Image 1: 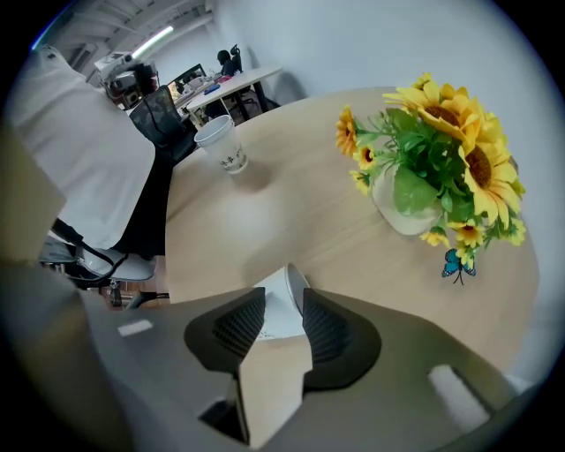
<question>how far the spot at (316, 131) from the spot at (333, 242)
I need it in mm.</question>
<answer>257 millimetres</answer>
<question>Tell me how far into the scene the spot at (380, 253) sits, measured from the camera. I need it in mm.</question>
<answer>157 millimetres</answer>
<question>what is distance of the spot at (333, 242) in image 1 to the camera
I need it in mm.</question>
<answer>178 millimetres</answer>
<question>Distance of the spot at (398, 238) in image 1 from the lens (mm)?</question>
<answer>156 millimetres</answer>
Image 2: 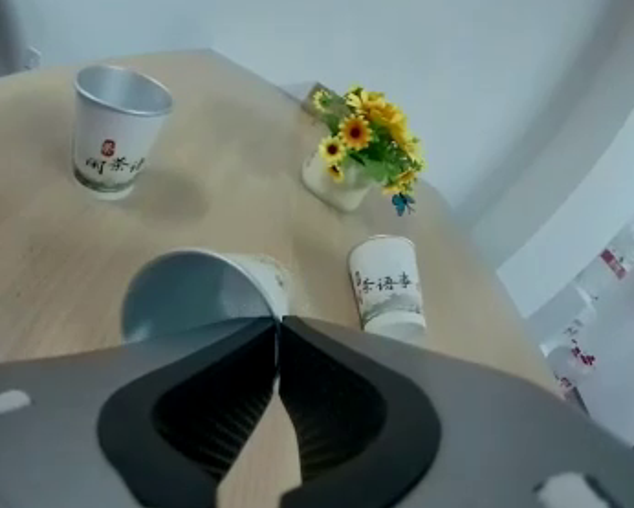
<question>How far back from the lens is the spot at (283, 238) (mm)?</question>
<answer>292 millimetres</answer>
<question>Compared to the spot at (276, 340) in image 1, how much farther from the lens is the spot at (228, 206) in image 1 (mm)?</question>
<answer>94 millimetres</answer>
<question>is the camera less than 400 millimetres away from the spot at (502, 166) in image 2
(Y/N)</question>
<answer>N</answer>
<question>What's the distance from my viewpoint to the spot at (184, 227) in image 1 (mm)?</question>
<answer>250 millimetres</answer>
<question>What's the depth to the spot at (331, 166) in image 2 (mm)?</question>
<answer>339 millimetres</answer>
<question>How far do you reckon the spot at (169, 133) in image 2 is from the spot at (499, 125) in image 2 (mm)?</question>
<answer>1093 millimetres</answer>
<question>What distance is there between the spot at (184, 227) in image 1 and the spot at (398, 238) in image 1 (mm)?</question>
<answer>392 millimetres</answer>
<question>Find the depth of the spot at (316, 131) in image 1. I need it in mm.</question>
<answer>266 millimetres</answer>
